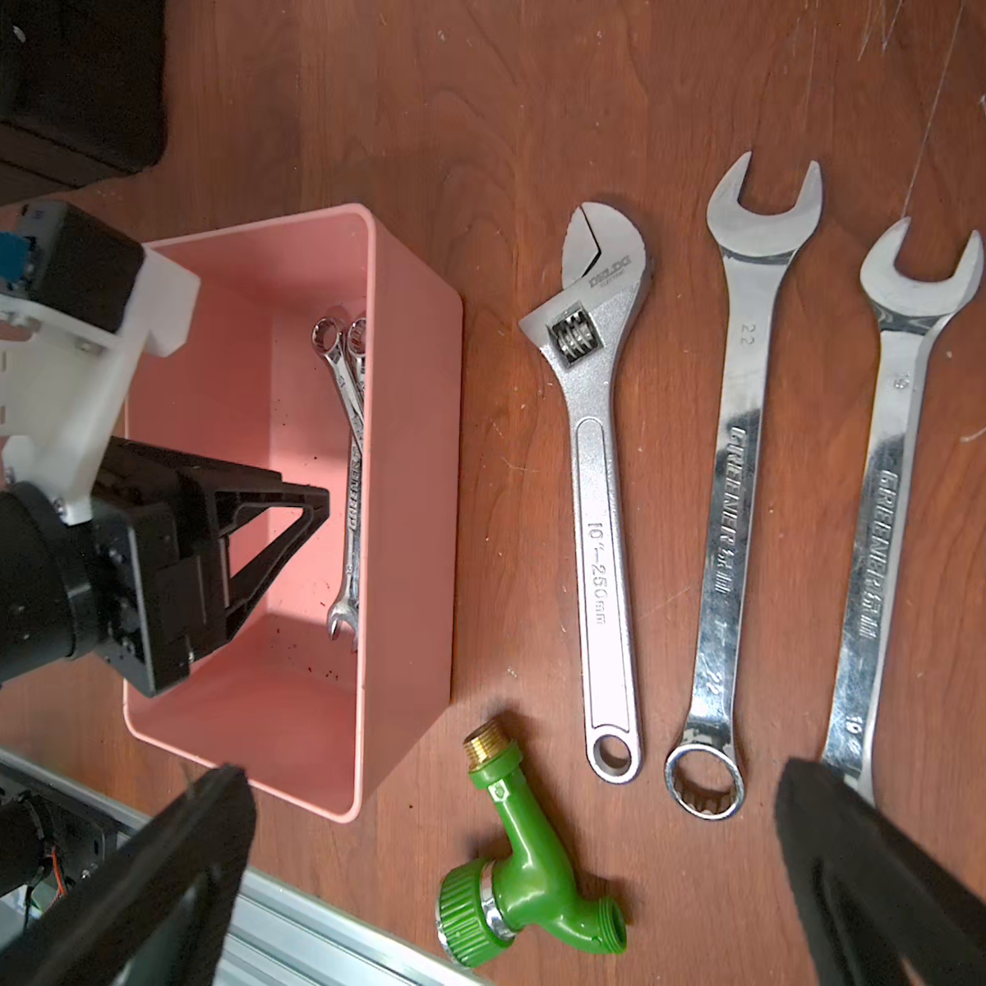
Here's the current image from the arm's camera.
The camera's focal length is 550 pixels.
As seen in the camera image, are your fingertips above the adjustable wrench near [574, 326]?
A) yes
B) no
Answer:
B)
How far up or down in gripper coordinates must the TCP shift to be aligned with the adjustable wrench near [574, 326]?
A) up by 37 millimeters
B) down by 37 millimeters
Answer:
A)
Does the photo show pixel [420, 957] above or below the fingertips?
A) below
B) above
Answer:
A)
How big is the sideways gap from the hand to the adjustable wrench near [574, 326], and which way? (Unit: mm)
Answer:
right by 20 millimeters
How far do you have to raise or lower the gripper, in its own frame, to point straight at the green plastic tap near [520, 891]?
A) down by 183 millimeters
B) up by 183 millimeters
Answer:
A)
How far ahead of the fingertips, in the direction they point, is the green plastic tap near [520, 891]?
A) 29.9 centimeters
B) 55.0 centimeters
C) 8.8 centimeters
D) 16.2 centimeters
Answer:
C)
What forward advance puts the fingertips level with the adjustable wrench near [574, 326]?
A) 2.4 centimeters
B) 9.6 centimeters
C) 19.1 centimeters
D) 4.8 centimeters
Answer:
C)
